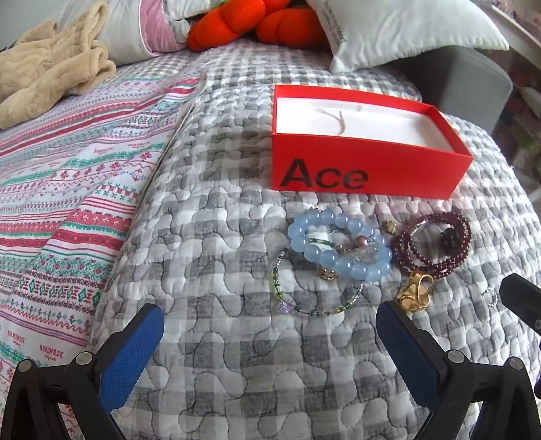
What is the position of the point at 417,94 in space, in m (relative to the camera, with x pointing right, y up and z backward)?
(0.300, 0.273, -0.396)

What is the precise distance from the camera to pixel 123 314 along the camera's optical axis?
0.487 feet

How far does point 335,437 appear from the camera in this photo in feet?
0.329

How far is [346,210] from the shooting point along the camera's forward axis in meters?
0.202

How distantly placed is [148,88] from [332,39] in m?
0.422

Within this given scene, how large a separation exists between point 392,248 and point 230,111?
25.1cm

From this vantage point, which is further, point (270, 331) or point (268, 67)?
point (268, 67)

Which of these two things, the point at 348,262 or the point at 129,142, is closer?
the point at 348,262

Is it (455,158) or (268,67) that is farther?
(268,67)

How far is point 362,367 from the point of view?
12.6cm

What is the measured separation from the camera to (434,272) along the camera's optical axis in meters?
0.154

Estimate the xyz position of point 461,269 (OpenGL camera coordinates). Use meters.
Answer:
(0.160, -0.035, -0.163)

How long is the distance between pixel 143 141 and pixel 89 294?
0.245 m

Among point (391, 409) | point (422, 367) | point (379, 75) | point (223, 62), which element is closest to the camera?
point (422, 367)

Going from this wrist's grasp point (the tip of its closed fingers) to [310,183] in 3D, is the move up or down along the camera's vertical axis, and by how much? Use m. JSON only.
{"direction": "up", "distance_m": 0.072}

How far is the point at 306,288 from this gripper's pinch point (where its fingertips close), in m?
0.037

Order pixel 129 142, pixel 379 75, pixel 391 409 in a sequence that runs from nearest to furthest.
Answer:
pixel 391 409, pixel 129 142, pixel 379 75

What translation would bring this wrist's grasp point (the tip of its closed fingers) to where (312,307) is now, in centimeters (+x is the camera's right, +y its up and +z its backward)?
(2.6, -1.5, -2.0)

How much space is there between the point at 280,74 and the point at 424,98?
300 mm

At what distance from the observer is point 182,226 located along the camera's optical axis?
190mm

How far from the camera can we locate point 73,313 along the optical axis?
18.4 centimetres

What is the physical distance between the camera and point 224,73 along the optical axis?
41.7 cm

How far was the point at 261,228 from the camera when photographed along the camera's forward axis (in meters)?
0.188

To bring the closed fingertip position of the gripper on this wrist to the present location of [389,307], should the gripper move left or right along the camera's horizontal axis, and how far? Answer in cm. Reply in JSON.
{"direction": "right", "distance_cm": 5.1}

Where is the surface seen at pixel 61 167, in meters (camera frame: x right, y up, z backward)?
(-0.377, 0.109, -0.320)

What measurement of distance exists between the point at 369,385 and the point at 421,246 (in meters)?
0.117

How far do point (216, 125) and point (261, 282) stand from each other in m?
0.206
